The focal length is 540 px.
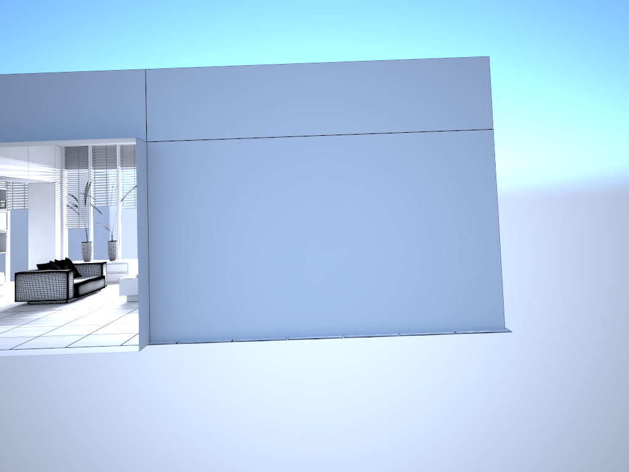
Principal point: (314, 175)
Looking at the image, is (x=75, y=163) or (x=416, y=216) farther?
(x=75, y=163)

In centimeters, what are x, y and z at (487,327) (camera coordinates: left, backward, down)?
(-190, -594, 167)

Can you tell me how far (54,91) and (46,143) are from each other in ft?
2.07

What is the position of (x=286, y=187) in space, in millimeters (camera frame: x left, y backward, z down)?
(312, -6050, 127)

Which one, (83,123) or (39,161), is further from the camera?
(39,161)

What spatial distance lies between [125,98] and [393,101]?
3.03 m

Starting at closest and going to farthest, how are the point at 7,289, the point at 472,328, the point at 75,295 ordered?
the point at 472,328, the point at 75,295, the point at 7,289

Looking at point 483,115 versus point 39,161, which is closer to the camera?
point 483,115

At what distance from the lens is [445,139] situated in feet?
19.9

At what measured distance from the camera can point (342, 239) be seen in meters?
6.01

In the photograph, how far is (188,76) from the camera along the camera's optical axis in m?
6.14

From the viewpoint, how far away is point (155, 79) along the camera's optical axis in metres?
6.14

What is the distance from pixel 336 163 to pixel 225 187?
50.4 inches

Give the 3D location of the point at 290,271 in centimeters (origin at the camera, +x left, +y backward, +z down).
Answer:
(26, -599, 106)

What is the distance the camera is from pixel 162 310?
597cm

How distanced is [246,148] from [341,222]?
4.45ft

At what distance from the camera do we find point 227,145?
20.0 ft

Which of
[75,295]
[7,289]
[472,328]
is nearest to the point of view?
[472,328]

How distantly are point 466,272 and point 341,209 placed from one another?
5.07 ft

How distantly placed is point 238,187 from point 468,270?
2718 millimetres

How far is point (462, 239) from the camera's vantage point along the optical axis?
6.00 m

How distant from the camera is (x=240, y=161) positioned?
6.07m

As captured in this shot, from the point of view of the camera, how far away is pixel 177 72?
6.14 m
